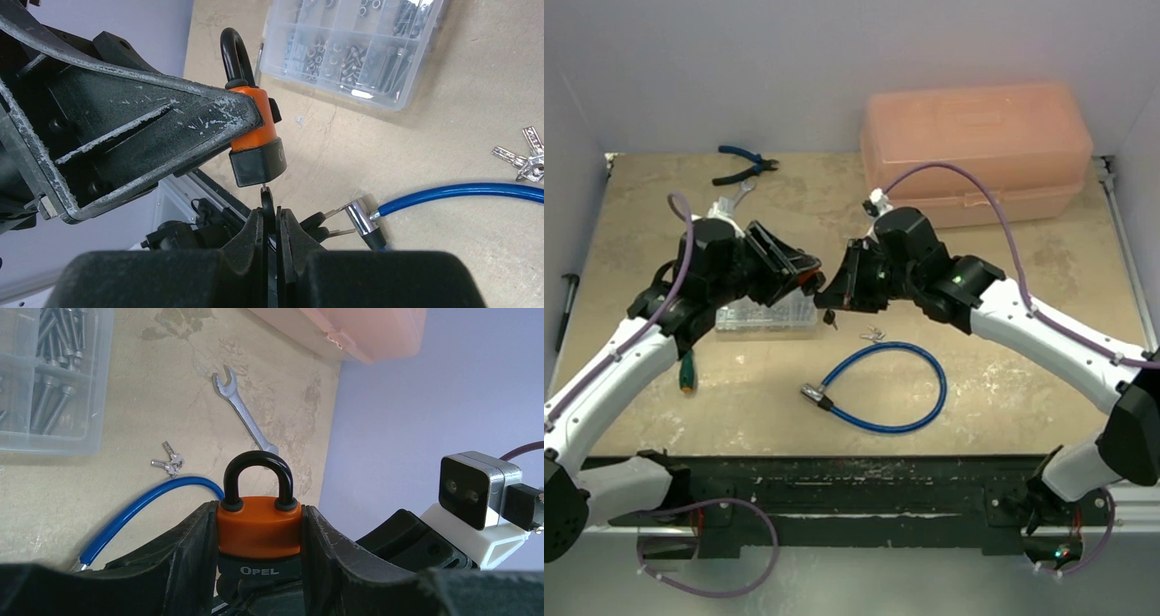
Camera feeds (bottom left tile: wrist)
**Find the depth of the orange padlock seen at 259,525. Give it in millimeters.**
Looks like 123 millimeters.

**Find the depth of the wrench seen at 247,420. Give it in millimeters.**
Looks like 463 millimeters.

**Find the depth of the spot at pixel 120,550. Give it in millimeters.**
Looks like 317 millimeters.

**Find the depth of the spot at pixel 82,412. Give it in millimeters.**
Looks like 225 millimeters.

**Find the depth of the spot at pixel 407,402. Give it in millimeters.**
Looks like 731 millimeters.

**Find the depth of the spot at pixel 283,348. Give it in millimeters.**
Looks like 526 millimeters.

